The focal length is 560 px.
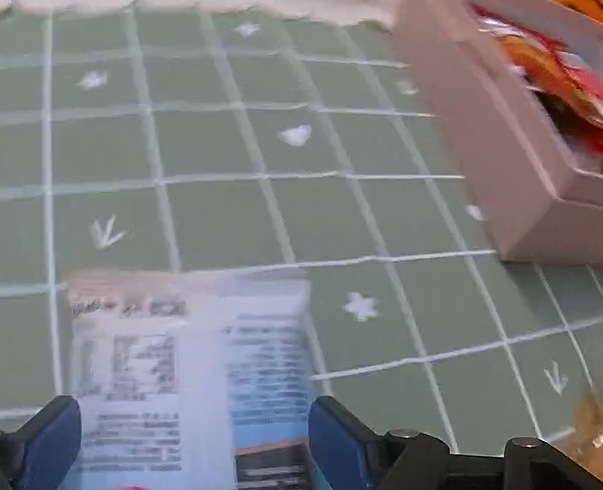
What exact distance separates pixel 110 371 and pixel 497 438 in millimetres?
162

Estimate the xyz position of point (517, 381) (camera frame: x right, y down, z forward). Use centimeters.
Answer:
(10.0, 6.0, 23.7)

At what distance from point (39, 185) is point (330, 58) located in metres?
0.20

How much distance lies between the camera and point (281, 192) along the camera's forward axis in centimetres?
25.9

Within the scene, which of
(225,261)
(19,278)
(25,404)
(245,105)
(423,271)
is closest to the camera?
(25,404)

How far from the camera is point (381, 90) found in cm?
33.5

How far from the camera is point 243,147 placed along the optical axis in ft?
0.89

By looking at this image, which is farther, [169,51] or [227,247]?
[169,51]

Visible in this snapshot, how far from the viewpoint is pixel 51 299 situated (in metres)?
0.19

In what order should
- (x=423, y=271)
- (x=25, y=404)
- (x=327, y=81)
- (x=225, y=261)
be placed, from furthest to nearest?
1. (x=327, y=81)
2. (x=423, y=271)
3. (x=225, y=261)
4. (x=25, y=404)

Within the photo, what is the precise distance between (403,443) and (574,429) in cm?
17.8

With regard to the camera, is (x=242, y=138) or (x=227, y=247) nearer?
(x=227, y=247)

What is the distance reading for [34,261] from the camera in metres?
0.20

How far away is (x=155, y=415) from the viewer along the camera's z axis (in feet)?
0.46

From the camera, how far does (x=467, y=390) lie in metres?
0.23

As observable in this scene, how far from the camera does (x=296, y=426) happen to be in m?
0.15

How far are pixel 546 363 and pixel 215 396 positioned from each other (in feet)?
0.58

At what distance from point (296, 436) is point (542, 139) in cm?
18.6

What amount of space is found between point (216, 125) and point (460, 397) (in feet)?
0.56

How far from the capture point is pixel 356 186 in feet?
0.91

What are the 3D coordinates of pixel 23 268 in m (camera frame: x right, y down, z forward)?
(-0.107, 0.008, 0.198)

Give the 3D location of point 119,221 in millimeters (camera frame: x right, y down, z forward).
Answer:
(-75, -10, 224)
